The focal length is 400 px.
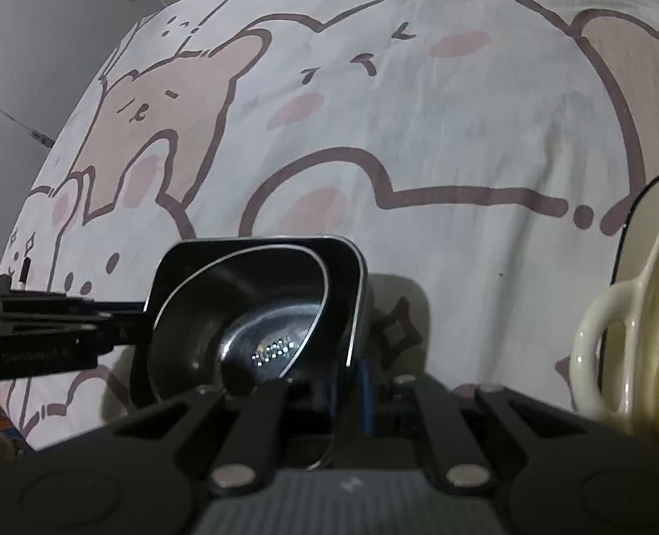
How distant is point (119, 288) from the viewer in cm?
31.1

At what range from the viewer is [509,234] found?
196 millimetres

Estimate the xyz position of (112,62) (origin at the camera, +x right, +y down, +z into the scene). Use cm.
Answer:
(-40.2, -37.4, 57.5)

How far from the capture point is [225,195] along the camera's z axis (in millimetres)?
293

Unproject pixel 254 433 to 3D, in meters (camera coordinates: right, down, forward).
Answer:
(-0.015, 0.032, 0.071)

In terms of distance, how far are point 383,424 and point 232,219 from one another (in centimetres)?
22.1

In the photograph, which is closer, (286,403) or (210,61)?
(286,403)

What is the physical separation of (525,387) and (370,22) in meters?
0.322

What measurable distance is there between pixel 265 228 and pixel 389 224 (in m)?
0.086

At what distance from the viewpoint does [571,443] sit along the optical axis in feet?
0.188

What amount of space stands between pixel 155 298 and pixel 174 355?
0.109 ft

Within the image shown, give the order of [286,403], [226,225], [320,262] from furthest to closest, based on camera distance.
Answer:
[226,225] → [320,262] → [286,403]

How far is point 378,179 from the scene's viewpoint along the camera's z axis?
0.242 metres

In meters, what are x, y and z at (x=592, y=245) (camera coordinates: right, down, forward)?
(0.137, -0.012, 0.174)

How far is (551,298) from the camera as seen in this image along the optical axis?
0.575 feet

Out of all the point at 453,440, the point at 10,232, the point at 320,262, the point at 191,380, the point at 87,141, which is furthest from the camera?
the point at 10,232

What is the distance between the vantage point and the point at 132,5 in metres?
0.876

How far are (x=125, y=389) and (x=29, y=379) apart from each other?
200 mm

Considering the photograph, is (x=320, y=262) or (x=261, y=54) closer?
(x=320, y=262)

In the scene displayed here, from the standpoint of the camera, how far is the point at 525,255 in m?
0.188

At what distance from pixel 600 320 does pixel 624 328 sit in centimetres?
2.1

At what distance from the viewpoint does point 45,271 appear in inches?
15.46

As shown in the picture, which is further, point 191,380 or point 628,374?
point 191,380
